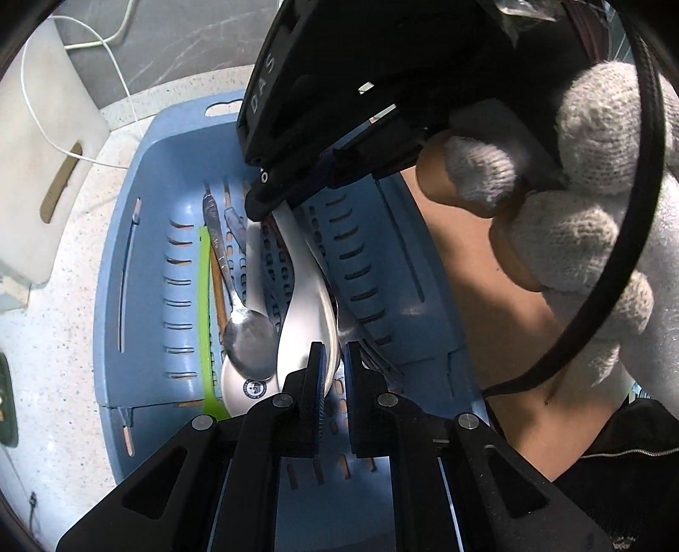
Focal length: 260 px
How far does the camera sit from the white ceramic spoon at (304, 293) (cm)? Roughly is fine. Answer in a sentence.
The white ceramic spoon at (304, 293) appears at a camera distance of 14cm.

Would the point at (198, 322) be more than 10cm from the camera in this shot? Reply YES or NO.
YES.

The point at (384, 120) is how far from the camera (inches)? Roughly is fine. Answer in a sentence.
The distance from the camera to the point at (384, 120) is 4in.

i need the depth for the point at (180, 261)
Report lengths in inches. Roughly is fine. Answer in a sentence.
Relative to the camera, the point at (180, 261) sits at a depth of 7in.

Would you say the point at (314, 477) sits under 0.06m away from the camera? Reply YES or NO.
NO.

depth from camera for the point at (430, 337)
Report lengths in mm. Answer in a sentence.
In this image, the depth of the point at (430, 337) is roughly 126mm.

